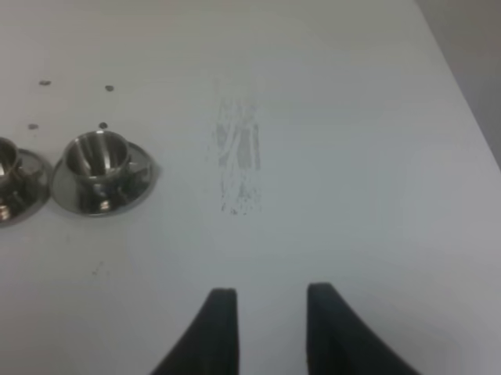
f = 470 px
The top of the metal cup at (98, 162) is 4.2 cm above the tabletop.
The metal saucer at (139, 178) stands 2.0 cm high.
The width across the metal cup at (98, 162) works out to 5.5 cm.
